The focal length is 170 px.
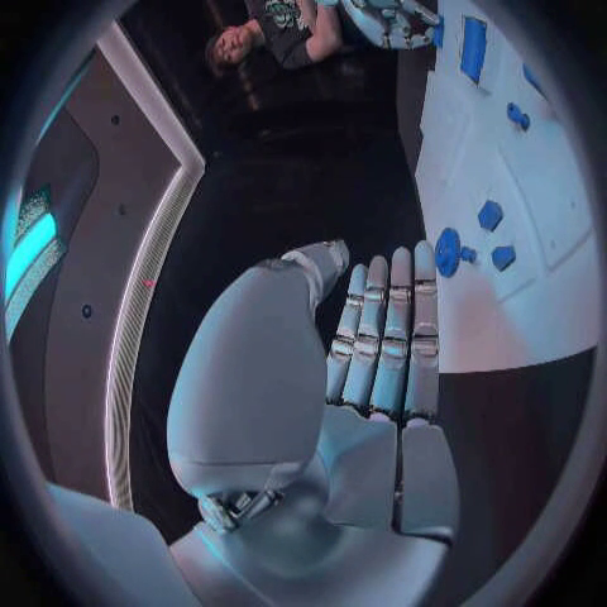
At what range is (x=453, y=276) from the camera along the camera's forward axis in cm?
19.7

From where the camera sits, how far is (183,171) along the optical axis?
119.0 cm

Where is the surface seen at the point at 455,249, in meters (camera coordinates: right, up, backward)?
(0.208, 0.059, -0.179)

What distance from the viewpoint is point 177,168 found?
3.773ft

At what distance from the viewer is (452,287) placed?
0.20 meters

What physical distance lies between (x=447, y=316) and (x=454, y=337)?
0.115 feet

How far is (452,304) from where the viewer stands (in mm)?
199

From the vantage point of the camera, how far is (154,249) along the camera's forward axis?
1059 mm

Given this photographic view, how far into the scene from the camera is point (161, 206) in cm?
107.6

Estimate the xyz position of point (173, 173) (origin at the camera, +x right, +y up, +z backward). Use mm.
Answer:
(-1213, 954, -1135)

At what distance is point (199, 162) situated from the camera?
1267 mm

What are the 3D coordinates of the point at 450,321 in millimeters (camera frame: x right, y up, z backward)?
(215, -22, -200)

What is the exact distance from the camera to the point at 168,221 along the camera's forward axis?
1135mm
